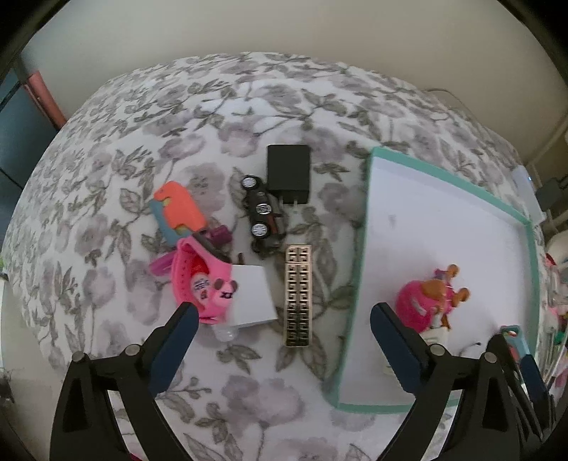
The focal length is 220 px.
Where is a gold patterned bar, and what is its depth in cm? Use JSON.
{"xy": [299, 293], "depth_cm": 16.1}
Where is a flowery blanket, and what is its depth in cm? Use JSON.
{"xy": [247, 106], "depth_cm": 25.0}
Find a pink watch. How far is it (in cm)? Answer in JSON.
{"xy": [203, 283], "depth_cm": 16.0}
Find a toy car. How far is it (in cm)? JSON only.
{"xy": [263, 216], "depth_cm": 16.6}
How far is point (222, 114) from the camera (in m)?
0.25
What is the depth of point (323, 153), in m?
0.23
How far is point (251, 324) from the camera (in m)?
0.14
